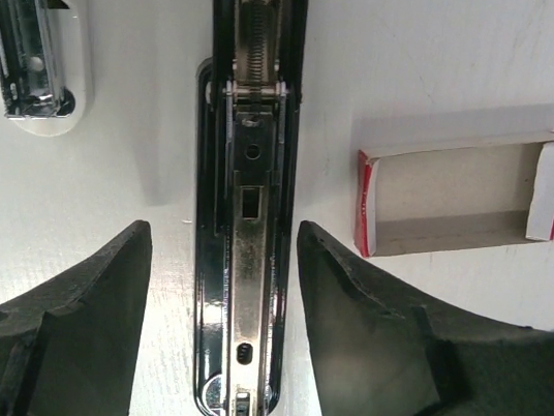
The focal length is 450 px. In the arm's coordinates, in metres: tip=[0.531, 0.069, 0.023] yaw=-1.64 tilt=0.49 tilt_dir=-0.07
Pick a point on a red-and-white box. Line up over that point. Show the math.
Red-and-white box: pixel (467, 192)
Going straight down, the gripper lands at: (223, 228)
Error right in the picture ≈ 0.086 m
Error up in the picture ≈ 0.008 m
Picture right, in the arm's axes = (cos(yaw), sin(yaw)) = (cos(-1.64), sin(-1.64)) = (-0.069, -0.998)
Picture up, in the arm's axes = (-sin(yaw), cos(yaw)) = (0.998, -0.069)
Move = error right × picture right + error up × picture up = 0.086 × (-0.069, -0.998) + 0.008 × (0.998, -0.069) = (0.002, -0.086) m
New position = tip + move = (0.531, 0.069) + (0.002, -0.086) = (0.533, -0.017) m
Length of the move = √(0.002² + (-0.086)²) = 0.086 m
Lined up to begin with (within 0.02 m)? 0.086 ≥ 0.02, so no
